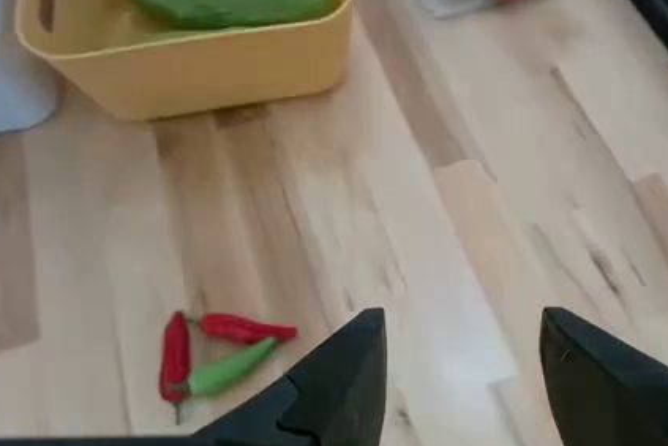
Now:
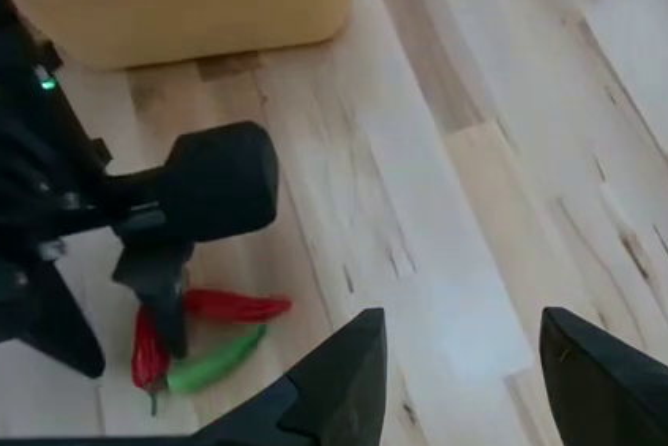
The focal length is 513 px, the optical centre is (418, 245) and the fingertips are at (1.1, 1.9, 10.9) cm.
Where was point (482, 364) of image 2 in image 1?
[469, 373]
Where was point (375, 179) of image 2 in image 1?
[370, 209]
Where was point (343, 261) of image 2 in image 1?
[343, 284]
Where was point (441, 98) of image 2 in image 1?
[429, 138]
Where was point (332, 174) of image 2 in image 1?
[332, 207]
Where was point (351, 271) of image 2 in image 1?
[350, 292]
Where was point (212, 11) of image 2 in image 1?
[228, 71]
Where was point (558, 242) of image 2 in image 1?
[535, 263]
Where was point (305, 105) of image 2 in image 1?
[308, 147]
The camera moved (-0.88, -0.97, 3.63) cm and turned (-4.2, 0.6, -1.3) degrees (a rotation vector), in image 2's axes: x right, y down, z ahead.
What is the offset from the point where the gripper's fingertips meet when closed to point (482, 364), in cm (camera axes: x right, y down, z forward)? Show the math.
Match in image 1: (469, 373)
Lens distortion: small
With the camera's turn undone = (469, 373) rotated by (4.2, -0.6, 1.3) degrees = (460, 335)
Parallax in y = 335 − 364 = -29 px
Pixels from centre = 335 − 245 = 90 px
Depth = (focal length × move down − pixels from centre × move ahead) ÷ parallax = (513 × (-0.97) − 90 × 3.63) ÷ (-29) = (-497.61 − 326.7) ÷ (-29) = -824.31 ÷ (-29) = 28.4 cm
Right of the camera = (x − centre x) × depth ÷ focal length = (482 − 418) × 28.4 ÷ 513 = 3.5 cm
Down from the camera = (y − centre y) × depth ÷ focal length = (364 − 245) × 28.4 ÷ 513 = 6.6 cm
From the fingertips = (right, down, depth) − fingertips = (3.5, 6.6, 28.4) − (1.1, 1.9, 10.9) = (2.4, 4.7, 17.5) cm
Between the fingers? no
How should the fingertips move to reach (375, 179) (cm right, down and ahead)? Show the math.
Match in image 1: (370, 209)
Lens distortion: small, but the point shifts too little to triangulate reliably
Depth by eye ≈ 30.9 cm
Right of the camera = (x − centre x) × depth ÷ focal length = (375 − 418) × 30.9 ÷ 513 = -2.6 cm
Down from the camera = (y − centre y) × depth ÷ focal length = (179 − 245) × 30.9 ÷ 513 = -4.0 cm
From the fingertips = (right, down, depth) − fingertips = (-2.6, -4.0, 30.9) − (1.1, 1.9, 10.9) = (-3.7, -5.9, 20.0) cm
Between the fingers? no
